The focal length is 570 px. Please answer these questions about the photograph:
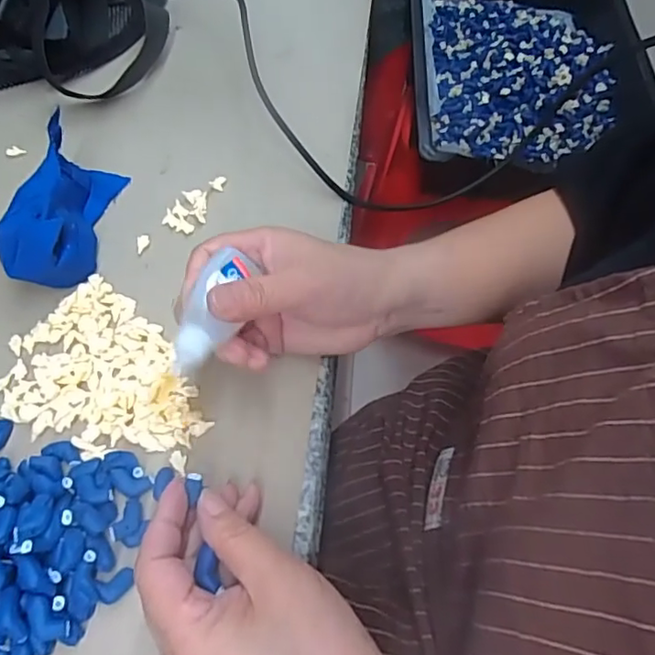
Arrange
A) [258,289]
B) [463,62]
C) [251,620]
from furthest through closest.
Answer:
[463,62]
[258,289]
[251,620]

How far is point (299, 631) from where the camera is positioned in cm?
24.5

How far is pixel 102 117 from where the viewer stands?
42.3 centimetres

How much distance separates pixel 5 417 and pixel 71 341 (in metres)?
0.05

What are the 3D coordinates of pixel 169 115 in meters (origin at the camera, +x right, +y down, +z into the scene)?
(-0.130, -0.176, 0.437)

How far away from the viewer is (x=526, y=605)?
0.24 meters

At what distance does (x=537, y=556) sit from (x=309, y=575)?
9.2 cm

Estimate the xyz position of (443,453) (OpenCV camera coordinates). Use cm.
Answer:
(7.9, 8.2, 42.9)

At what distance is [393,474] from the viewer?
0.45 metres

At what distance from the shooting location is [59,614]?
280 mm

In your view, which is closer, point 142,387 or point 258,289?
point 258,289

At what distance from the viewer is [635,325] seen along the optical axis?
0.751 feet

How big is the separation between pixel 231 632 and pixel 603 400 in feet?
0.54

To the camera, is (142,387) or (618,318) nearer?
(618,318)

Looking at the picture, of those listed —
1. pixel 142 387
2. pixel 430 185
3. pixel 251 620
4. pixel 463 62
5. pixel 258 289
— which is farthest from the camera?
pixel 463 62

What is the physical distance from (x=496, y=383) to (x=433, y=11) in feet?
2.59

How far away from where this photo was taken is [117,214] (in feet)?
1.27

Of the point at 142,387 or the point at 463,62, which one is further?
the point at 463,62

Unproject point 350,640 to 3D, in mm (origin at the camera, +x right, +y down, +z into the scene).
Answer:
(7, 120, 256)

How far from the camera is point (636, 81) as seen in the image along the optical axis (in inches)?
30.78

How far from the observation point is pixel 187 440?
1.071 feet

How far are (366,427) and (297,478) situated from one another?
0.19 meters

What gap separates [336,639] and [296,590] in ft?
0.07
